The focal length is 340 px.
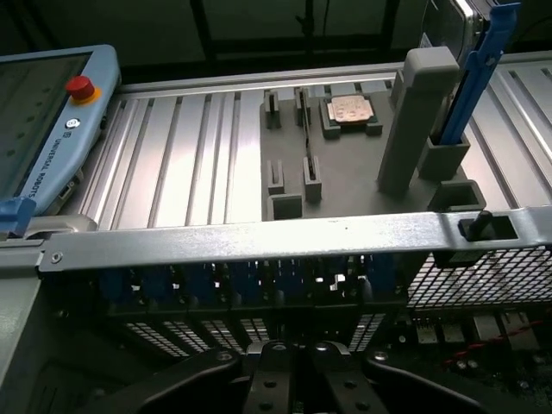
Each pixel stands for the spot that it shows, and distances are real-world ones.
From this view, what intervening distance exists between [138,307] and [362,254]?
11.0 cm

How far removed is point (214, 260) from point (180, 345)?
4.52 inches

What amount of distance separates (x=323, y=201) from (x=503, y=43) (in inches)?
7.45

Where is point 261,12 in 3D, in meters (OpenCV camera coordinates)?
(-0.053, -0.782, 1.325)

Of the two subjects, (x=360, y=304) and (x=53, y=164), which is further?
(x=53, y=164)

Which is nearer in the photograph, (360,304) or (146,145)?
(360,304)

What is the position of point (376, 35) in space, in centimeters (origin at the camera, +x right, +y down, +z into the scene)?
(40.1, -69.5, 133.4)

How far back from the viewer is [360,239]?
0.127 metres

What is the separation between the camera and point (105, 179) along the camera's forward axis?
387mm

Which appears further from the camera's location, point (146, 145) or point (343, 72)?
point (343, 72)

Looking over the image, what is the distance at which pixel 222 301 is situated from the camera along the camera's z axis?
0.161 m

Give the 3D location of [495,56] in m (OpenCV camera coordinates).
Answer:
(0.164, -0.115, 0.250)

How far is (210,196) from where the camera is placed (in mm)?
363

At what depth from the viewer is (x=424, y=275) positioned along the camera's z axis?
181mm

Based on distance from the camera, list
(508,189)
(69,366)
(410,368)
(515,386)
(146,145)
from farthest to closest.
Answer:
(146,145) > (508,189) > (515,386) > (69,366) > (410,368)

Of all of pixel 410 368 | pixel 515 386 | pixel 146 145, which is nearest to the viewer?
pixel 410 368

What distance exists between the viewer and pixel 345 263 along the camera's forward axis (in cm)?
15.9

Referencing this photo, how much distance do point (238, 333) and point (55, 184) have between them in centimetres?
26.9

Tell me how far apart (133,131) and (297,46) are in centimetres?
116.5

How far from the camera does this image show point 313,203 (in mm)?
343

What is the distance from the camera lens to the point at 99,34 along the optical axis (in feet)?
4.926

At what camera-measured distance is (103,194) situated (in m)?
0.374

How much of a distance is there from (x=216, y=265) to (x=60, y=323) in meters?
0.069
